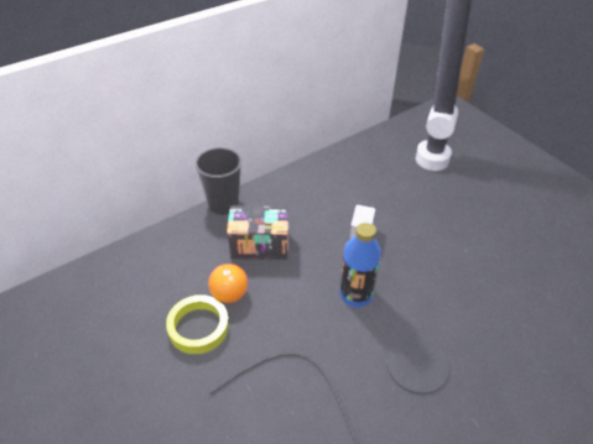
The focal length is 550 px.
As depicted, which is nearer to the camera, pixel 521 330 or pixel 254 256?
pixel 521 330

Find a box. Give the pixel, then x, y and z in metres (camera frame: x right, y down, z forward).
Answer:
[258,233], at (-0.067, 0.019, 0.948)

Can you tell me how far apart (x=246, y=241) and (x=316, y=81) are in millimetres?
589

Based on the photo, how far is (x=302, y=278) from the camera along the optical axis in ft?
3.18

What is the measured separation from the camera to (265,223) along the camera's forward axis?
96.4 centimetres

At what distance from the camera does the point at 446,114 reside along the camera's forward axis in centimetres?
108.6

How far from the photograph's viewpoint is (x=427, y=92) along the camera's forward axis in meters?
2.03

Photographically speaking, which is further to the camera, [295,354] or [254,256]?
[254,256]

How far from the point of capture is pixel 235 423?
78.7cm

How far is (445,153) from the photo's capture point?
116.3 centimetres

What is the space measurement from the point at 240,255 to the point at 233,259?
1.8 centimetres

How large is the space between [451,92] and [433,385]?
0.56 metres

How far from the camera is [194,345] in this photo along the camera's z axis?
84.8 centimetres

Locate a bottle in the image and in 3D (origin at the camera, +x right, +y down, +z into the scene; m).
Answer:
(360, 266), at (0.100, 0.070, 0.850)

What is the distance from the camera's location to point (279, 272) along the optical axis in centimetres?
97.9

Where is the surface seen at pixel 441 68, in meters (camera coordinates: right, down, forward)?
(0.273, -0.290, 1.028)

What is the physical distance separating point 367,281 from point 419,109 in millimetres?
619

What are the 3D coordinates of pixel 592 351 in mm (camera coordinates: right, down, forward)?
(479, 211, 872)

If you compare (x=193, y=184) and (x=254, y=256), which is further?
(x=193, y=184)

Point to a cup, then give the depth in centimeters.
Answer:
(219, 186), 100.9 centimeters
